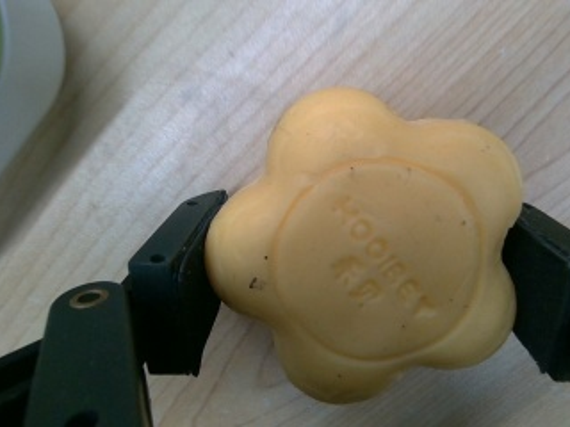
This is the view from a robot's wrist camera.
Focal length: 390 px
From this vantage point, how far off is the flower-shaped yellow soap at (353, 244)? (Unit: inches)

3in

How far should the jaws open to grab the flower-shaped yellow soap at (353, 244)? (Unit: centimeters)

6cm

